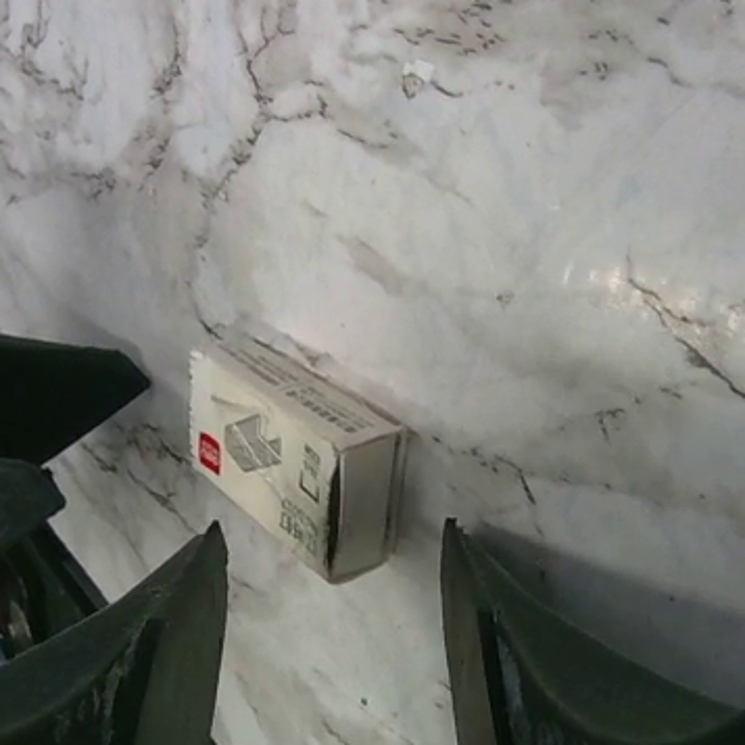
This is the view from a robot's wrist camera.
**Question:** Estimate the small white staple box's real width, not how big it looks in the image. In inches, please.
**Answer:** Approx. 1.3 inches.

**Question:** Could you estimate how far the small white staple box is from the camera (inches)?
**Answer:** Approx. 6.2 inches.

